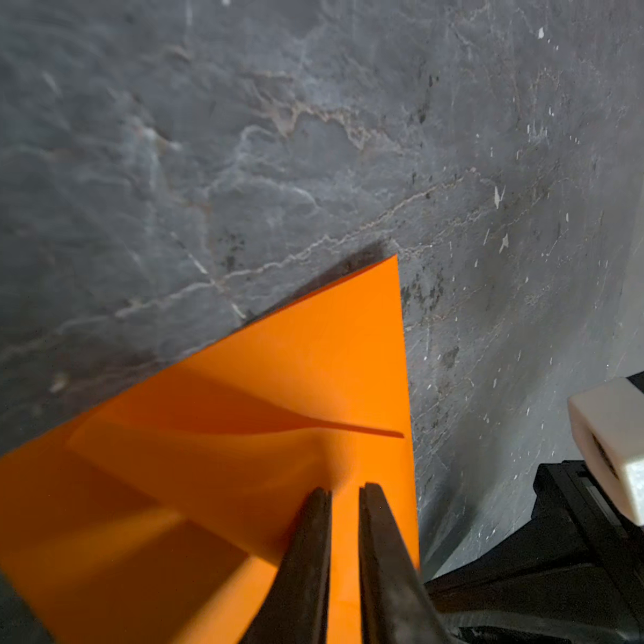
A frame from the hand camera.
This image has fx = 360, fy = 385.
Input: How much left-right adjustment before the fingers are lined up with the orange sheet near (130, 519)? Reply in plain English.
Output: For the fingers to line up with the orange sheet, the hand should shift 3.9 cm to the left.
